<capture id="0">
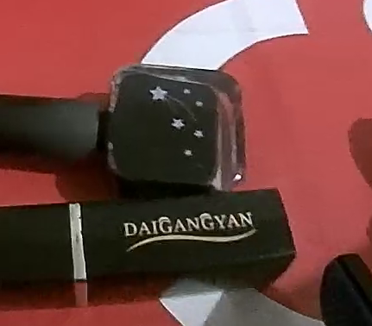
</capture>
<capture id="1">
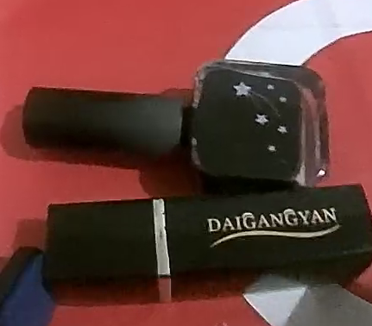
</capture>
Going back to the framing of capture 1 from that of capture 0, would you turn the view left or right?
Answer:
left
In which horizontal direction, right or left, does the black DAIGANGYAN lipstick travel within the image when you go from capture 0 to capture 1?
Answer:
right
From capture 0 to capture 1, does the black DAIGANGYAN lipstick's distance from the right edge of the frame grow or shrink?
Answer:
shrink
